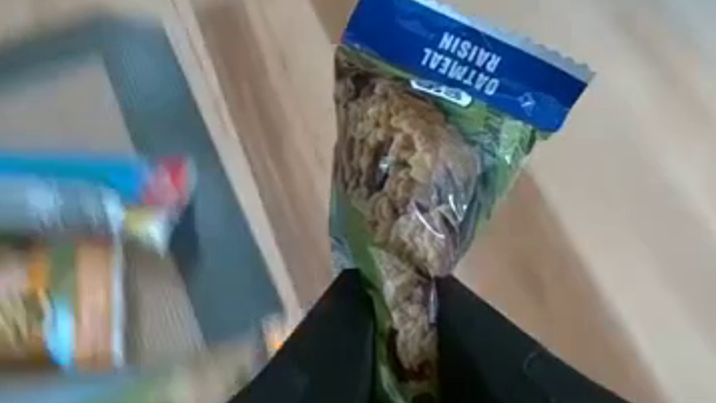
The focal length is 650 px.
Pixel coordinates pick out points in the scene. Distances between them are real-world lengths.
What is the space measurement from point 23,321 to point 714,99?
0.782 feet

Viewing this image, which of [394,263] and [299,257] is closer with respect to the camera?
[394,263]

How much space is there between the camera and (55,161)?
0.195 metres

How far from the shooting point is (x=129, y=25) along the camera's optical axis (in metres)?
0.246

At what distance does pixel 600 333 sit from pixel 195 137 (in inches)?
5.67

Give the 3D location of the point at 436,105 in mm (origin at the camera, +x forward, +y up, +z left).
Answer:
(108, 16, -13)

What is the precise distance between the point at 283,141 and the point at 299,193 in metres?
0.021

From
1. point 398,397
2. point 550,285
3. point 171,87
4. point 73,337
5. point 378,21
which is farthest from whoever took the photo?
point 171,87

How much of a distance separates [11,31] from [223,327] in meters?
0.149

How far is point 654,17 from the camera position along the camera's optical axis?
0.836 ft

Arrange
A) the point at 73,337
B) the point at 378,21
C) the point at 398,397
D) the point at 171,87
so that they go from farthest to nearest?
the point at 171,87 → the point at 73,337 → the point at 378,21 → the point at 398,397

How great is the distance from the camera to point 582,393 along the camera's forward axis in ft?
0.215

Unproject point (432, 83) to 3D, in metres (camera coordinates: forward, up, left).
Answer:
(0.110, 0.020, -0.012)

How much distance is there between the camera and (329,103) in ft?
0.761

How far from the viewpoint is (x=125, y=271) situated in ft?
0.632

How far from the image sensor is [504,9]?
25.5 cm

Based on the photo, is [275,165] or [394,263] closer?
[394,263]

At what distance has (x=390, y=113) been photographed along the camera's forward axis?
0.346 ft

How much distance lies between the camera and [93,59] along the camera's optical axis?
23.8 cm

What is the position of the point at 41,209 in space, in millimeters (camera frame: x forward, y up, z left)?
(184, -2, 92)

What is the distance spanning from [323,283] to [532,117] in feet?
0.345

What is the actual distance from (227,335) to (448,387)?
0.413ft

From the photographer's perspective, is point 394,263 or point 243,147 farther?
point 243,147
